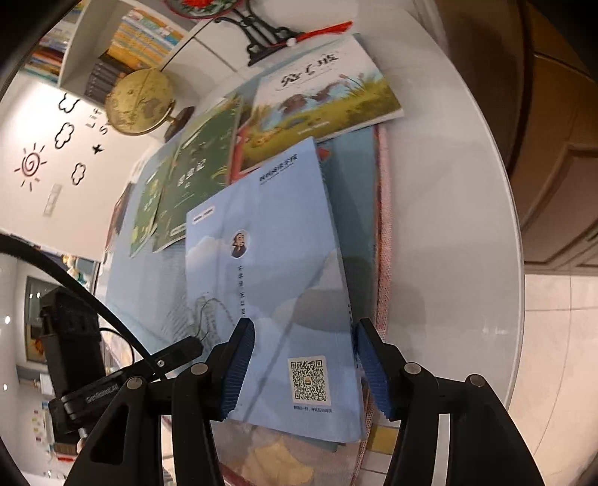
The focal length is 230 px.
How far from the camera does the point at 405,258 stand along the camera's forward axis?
0.419 feet

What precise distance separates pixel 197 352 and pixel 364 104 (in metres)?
0.245

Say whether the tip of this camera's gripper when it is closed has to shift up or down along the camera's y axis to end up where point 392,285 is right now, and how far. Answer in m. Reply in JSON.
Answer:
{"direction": "up", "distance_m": 0.023}

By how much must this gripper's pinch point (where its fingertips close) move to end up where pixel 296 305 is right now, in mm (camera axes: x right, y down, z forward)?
(-4, -10, 17)

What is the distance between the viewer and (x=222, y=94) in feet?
1.315

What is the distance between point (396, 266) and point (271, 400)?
12.2 cm

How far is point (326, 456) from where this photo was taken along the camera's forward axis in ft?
0.383

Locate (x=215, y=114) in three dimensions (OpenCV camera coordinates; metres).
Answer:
(-0.145, -0.253, 0.314)

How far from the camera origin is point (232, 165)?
23.1cm

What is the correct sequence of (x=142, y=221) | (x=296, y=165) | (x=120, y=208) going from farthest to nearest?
(x=120, y=208)
(x=142, y=221)
(x=296, y=165)

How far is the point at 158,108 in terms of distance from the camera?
403 millimetres

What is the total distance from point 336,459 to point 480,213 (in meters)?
0.185

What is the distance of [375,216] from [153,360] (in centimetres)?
17.7

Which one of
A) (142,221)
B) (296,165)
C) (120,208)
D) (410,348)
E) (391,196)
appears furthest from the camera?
(120,208)

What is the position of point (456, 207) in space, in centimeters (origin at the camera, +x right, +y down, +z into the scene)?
(9.7, -3.5, 11.7)

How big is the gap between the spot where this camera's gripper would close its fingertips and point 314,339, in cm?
1.2

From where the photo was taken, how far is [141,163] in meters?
0.693

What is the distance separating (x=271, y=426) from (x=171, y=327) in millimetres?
180

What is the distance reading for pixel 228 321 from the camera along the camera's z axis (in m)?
0.175

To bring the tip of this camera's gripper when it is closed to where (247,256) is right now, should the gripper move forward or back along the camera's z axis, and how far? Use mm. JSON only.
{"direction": "forward", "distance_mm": 49}

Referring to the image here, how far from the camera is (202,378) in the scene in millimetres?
69

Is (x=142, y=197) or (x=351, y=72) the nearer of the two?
(x=351, y=72)

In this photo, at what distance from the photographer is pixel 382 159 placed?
148mm

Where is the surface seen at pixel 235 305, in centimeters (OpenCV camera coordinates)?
(-5.1, 3.3, 17.5)

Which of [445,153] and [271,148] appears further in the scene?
[271,148]

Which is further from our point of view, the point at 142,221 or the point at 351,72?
the point at 142,221

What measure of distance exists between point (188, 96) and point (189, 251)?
600mm
